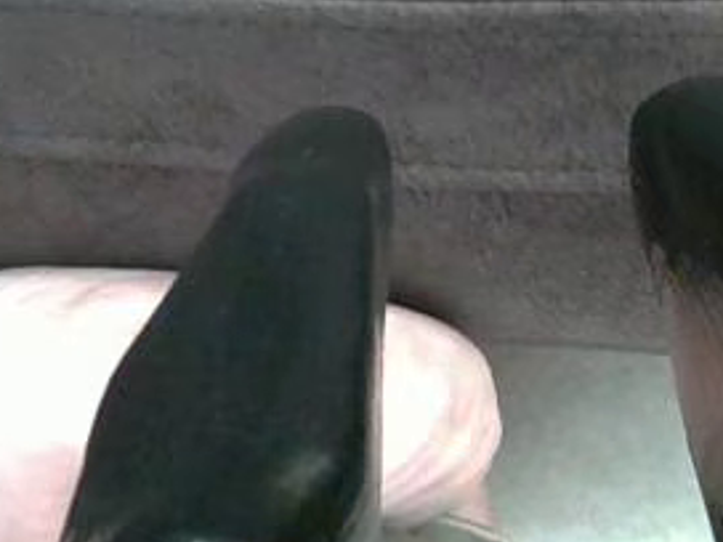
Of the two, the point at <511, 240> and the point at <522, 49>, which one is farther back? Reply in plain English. Of the point at <511, 240> and the point at <522, 49>, the more distant from the viewpoint is the point at <511, 240>.
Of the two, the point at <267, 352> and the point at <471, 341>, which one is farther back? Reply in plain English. Of the point at <267, 352> and the point at <471, 341>, the more distant from the viewpoint is the point at <471, 341>.
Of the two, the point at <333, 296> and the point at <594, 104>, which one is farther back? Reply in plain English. Of the point at <333, 296> and the point at <594, 104>, the more distant from the viewpoint is the point at <594, 104>.
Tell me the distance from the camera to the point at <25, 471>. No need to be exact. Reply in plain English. The depth of the point at <25, 471> is 22 cm.
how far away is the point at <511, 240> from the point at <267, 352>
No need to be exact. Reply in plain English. The straight-line distance between the point at <267, 352> and the point at <511, 240> is 15 cm.
